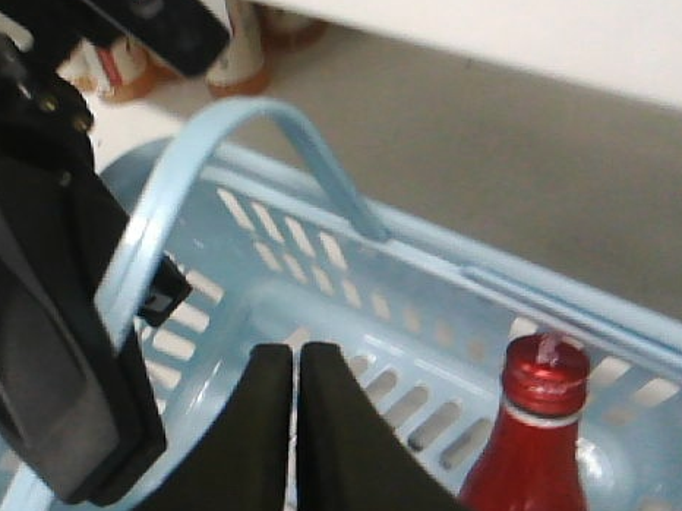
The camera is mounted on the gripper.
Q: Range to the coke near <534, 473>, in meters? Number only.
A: 0.264
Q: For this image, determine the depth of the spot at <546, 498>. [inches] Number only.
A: 10.4
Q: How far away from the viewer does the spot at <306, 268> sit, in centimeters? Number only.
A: 37.7
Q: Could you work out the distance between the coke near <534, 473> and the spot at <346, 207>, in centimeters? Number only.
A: 11.4
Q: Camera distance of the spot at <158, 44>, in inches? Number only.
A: 8.3
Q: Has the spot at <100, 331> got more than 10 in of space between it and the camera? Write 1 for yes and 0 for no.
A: 0
